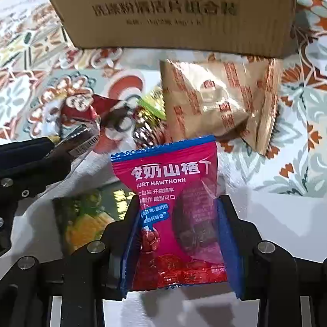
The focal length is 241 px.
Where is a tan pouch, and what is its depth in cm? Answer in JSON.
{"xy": [211, 99], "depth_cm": 15.0}
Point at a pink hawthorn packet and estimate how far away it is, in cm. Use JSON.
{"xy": [176, 212], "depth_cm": 10.2}
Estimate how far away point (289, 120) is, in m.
0.178
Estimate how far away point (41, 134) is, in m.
0.204
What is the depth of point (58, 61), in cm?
25.5
